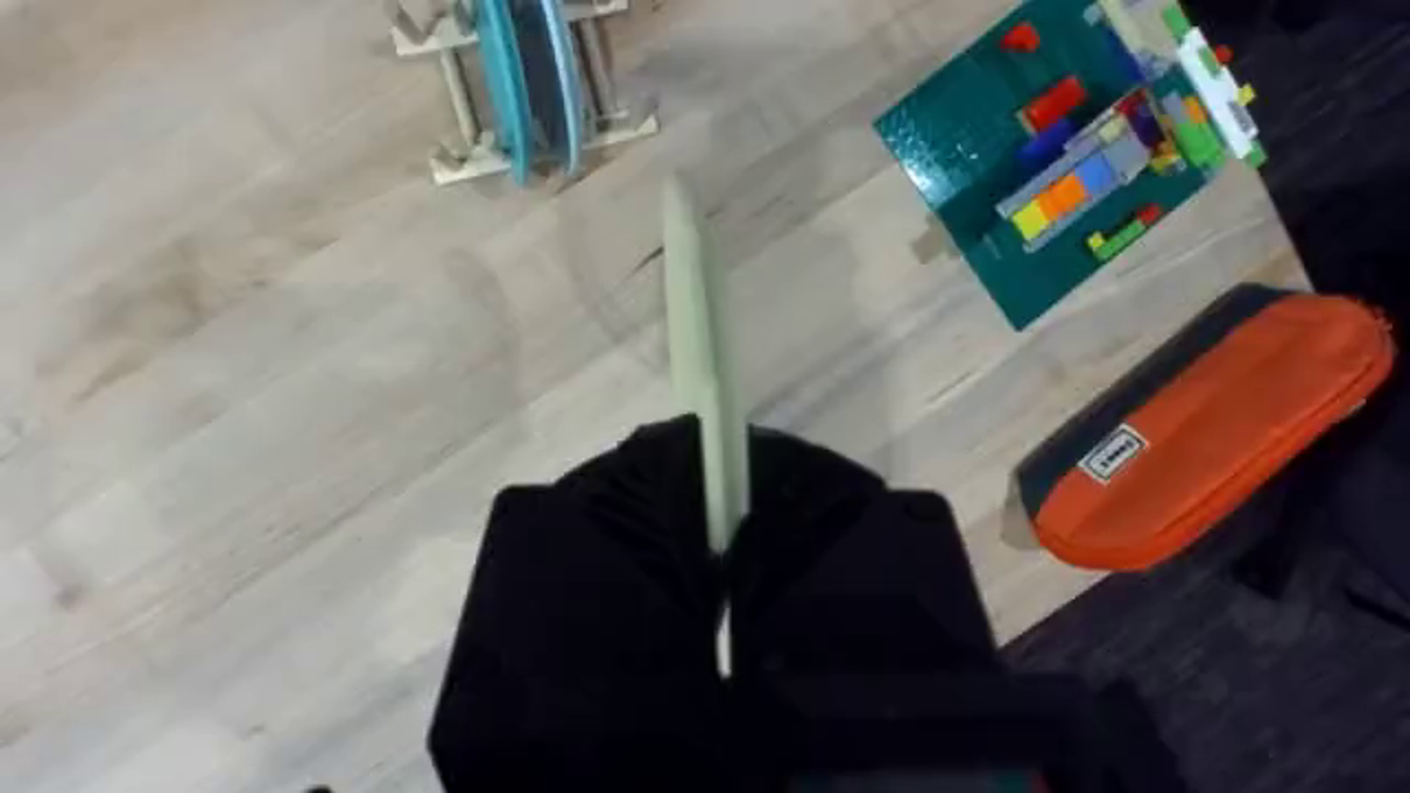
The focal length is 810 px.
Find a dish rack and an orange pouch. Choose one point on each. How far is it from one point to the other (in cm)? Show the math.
Dish rack: at (518, 100), depth ≈ 34.7 cm
Orange pouch: at (1212, 430), depth ≈ 45.4 cm
Offset across the image ≈ 39.5 cm
Depth offset = 45.4 - 34.7 = 10.7 cm
Total distance = √(offset across the image² + depth offset²) = √(39.5² + 10.7²) = 40.9 cm
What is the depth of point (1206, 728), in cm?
157.2
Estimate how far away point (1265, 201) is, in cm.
51.7
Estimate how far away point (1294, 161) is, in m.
1.424
